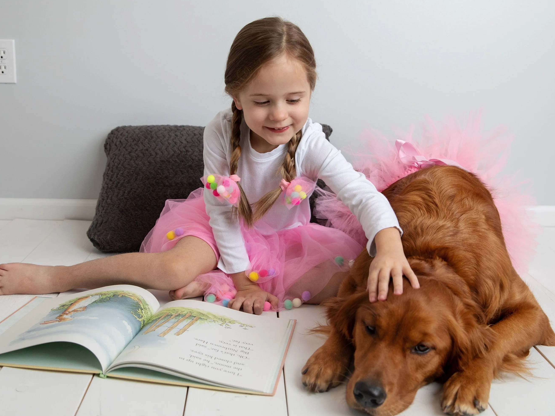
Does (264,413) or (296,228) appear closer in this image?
(264,413)

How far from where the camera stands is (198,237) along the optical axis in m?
1.63

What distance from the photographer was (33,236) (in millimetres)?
2028

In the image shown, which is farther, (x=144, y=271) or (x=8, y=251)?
(x=8, y=251)

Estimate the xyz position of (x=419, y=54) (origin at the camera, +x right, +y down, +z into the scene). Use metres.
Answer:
(0.52, -0.56, 2.10)

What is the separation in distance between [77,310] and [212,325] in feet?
1.05

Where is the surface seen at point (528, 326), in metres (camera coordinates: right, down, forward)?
(0.54, 0.25, 1.25)

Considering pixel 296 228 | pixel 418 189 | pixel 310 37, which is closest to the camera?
pixel 418 189

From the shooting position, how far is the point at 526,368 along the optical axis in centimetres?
125

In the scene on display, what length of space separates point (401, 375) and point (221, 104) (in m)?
1.36

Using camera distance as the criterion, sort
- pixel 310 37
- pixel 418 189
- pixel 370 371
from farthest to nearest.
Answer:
pixel 310 37
pixel 418 189
pixel 370 371

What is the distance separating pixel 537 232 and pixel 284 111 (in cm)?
97

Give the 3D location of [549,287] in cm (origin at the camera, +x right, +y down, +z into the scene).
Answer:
(82, 24, 175)

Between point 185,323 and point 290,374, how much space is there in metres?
0.28

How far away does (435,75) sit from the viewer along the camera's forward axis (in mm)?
2128

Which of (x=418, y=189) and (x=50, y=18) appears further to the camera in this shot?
(x=50, y=18)

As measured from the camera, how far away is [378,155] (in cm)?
186

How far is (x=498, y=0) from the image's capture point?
6.77 ft

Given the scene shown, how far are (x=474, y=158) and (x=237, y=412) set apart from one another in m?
1.14

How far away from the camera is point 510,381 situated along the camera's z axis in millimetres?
1219

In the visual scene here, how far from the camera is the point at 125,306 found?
4.32 ft

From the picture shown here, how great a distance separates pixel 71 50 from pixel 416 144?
4.22 feet

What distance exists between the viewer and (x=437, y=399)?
3.72 ft
